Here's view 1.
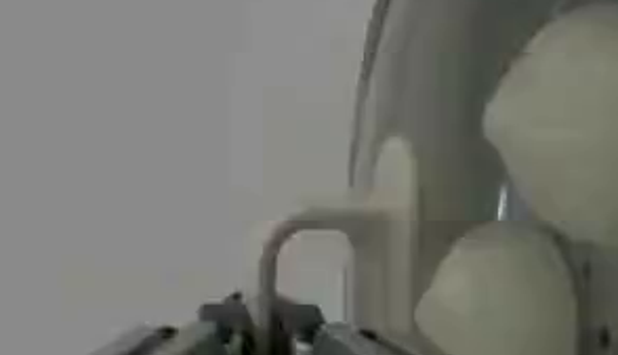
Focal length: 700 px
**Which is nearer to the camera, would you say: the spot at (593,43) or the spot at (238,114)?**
the spot at (593,43)

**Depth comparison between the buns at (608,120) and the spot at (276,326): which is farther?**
the buns at (608,120)

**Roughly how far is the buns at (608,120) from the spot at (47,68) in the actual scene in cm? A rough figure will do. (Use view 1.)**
40cm

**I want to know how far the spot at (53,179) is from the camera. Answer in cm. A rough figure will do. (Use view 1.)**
51cm

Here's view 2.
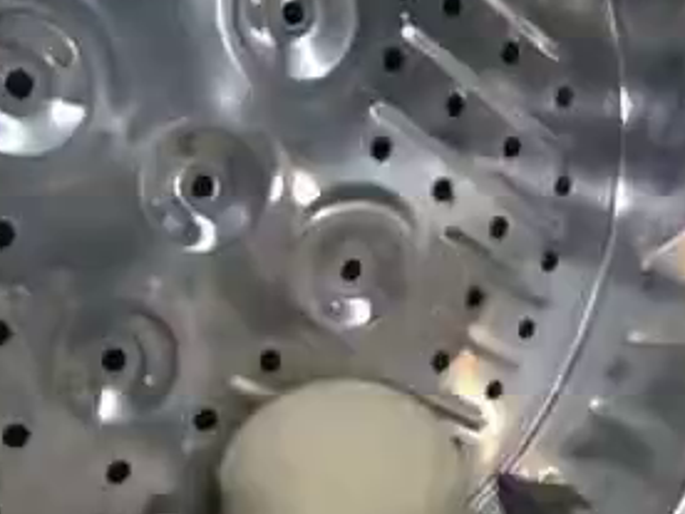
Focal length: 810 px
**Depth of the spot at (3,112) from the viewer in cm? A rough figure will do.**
17cm

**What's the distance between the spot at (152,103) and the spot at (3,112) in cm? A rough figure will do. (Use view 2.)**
3cm

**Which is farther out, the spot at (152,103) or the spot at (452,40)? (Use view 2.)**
the spot at (452,40)

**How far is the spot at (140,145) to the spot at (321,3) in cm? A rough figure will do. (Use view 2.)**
6cm

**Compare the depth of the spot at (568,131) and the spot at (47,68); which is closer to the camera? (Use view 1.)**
the spot at (568,131)

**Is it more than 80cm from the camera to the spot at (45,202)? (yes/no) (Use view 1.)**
no

